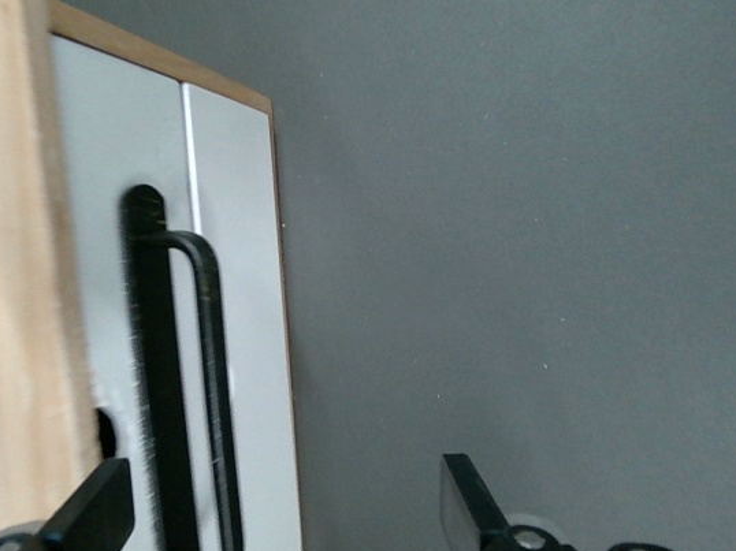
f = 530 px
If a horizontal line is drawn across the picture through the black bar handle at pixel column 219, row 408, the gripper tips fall below it.
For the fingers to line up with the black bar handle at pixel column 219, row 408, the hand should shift 0.035 metres to the left.
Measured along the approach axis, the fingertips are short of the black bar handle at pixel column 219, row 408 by 0.069 metres.
